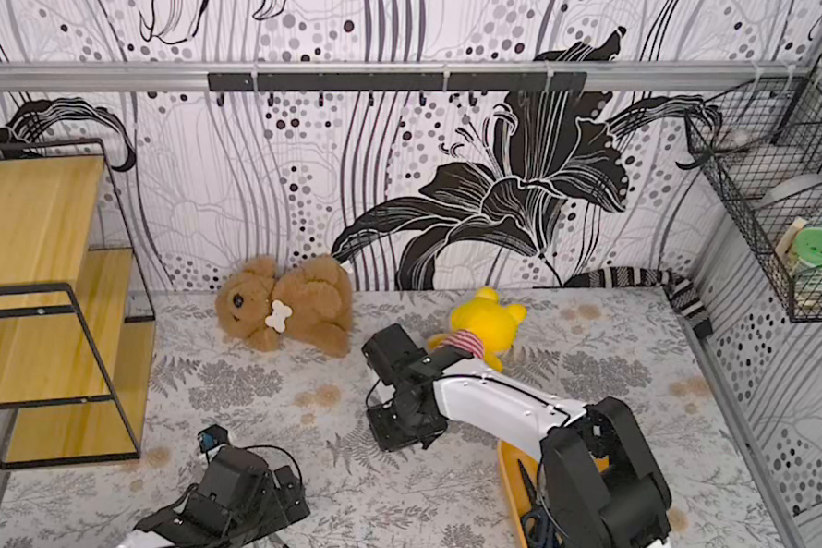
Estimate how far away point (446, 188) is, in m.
1.108
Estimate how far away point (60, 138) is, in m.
1.027
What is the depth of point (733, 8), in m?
0.891
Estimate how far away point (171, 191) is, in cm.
110.3
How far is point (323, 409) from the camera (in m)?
1.080
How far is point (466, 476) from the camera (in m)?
1.002
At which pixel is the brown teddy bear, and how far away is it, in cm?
(310, 308), 108.0 cm
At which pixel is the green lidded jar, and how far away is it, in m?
(816, 246), 0.812 m
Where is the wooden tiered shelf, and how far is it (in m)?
(36, 249), 0.808 m
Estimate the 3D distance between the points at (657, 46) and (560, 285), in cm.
44.0
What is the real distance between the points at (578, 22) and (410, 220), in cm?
39.2
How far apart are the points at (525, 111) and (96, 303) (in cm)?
69.7
